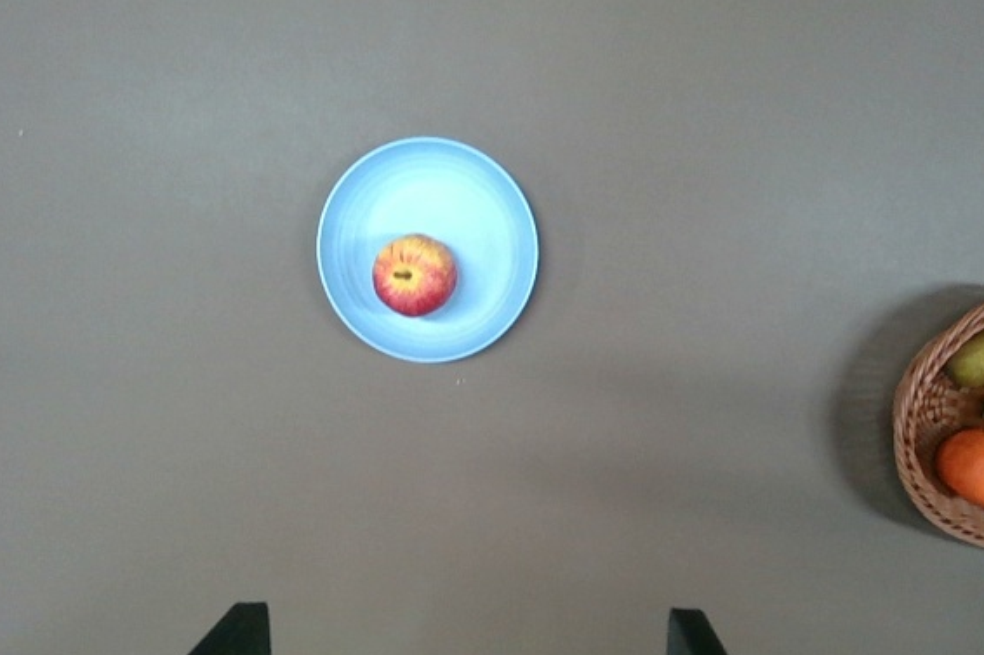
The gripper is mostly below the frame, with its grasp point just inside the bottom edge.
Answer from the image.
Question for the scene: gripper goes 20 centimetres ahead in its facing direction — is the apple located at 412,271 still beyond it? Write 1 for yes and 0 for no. 1
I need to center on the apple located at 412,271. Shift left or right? left
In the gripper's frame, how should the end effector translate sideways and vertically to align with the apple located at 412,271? 7.5 centimetres left, 12.9 centimetres up
